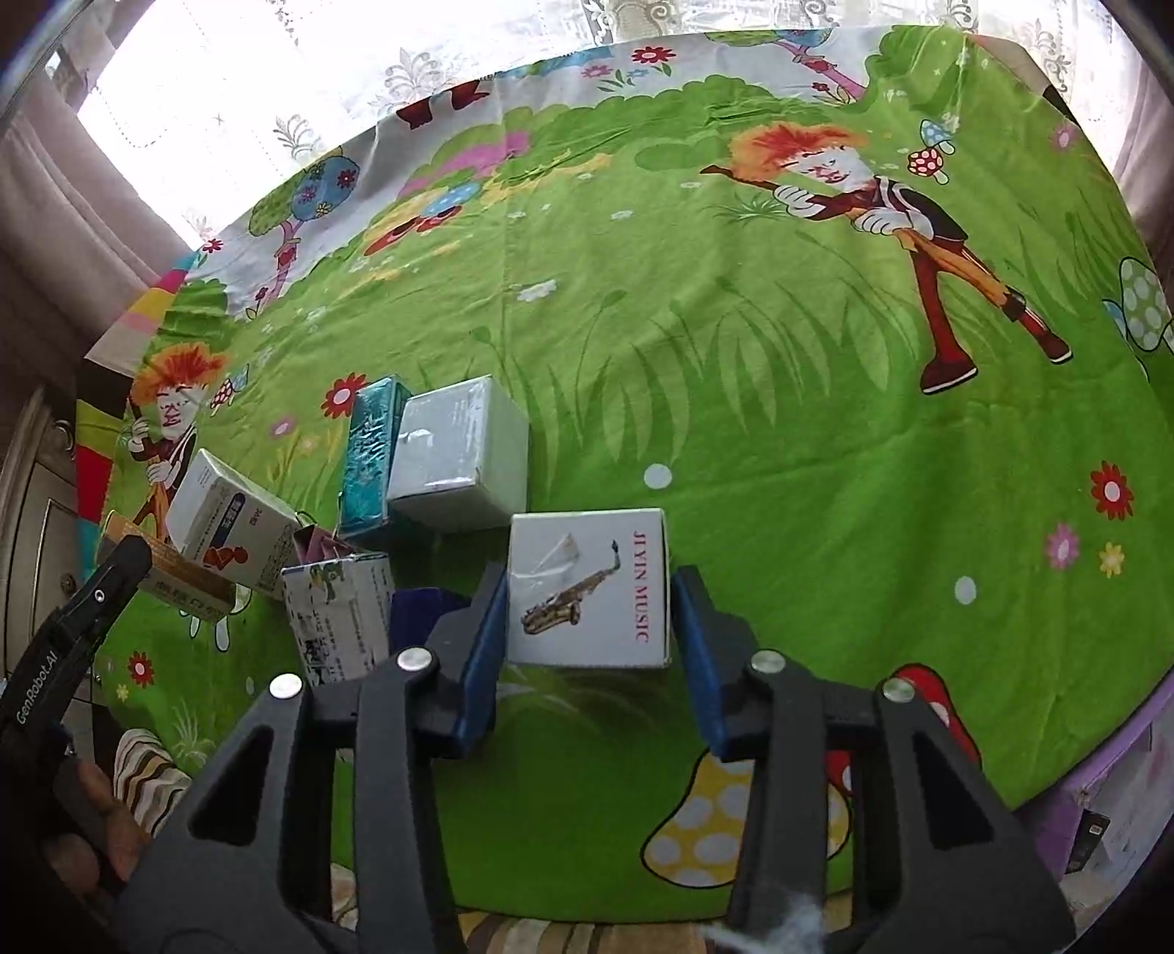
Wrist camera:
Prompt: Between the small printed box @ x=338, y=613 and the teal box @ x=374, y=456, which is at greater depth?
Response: teal box

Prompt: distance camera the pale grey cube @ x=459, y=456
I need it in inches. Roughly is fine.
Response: 6

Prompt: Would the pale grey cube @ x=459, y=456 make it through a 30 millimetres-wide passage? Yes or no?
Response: No.

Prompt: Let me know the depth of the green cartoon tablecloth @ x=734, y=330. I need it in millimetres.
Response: 181

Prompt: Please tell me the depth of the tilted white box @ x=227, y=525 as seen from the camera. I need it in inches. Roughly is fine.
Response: 6

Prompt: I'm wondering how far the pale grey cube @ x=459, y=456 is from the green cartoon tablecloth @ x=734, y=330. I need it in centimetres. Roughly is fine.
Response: 12

